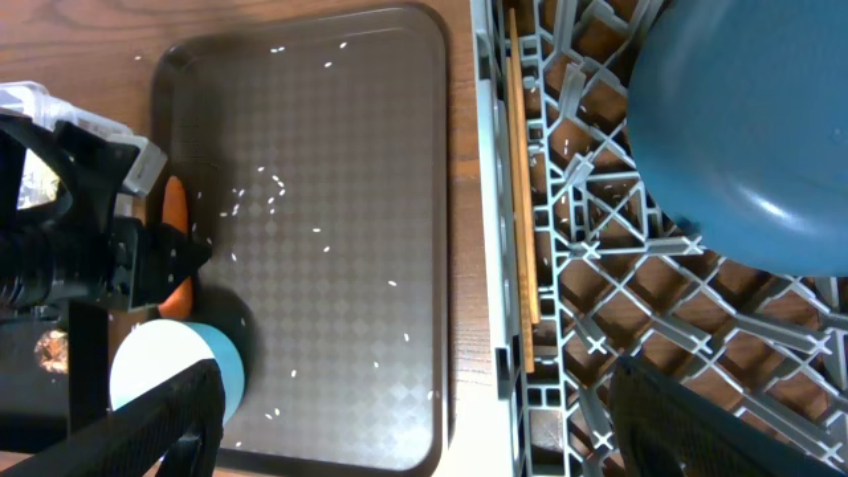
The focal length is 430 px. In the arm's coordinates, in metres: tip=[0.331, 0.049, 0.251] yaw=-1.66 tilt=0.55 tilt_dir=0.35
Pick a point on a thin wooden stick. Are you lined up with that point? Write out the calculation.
Thin wooden stick: pixel (528, 227)
Where the gripper would land: (490, 315)
Error right in the picture: about 0.020 m
Error up in the picture: about 0.057 m
Picture right, in the arm's axes = (cos(yaw), sin(yaw)) = (cos(-1.66), sin(-1.66)) = (-0.089, -0.996)
Picture up, in the arm's axes = (-sin(yaw), cos(yaw)) = (0.996, -0.089)
Move = error right * picture right + error up * picture up = 0.020 * (-0.089, -0.996) + 0.057 * (0.996, -0.089) = (0.055, -0.025) m
Goal = tip + move = (0.331, 0.049) + (0.055, -0.025) = (0.386, 0.024) m
Length of the move = sqrt(0.055^2 + (-0.025)^2) = 0.060 m
Lined up (within 0.02 m)? 0.060 >= 0.02, so no
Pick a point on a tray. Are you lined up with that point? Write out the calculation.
Tray: pixel (301, 123)
Where the gripper would land: (490, 315)
Error right in the picture: about -0.181 m
Error up in the picture: about 0.159 m
Picture right, in the arm's axes = (cos(yaw), sin(yaw)) = (cos(-1.66), sin(-1.66)) = (-0.089, -0.996)
Picture up, in the arm's axes = (-sin(yaw), cos(yaw)) = (0.996, -0.089)
Move = error right * picture right + error up * picture up = -0.181 * (-0.089, -0.996) + 0.159 * (0.996, -0.089) = (0.174, 0.166) m
Goal = tip + move = (0.331, 0.049) + (0.174, 0.166) = (0.505, 0.215) m
Length of the move = sqrt(0.174^2 + 0.166^2) = 0.240 m
Lined up (within 0.02 m)? 0.240 >= 0.02, so no
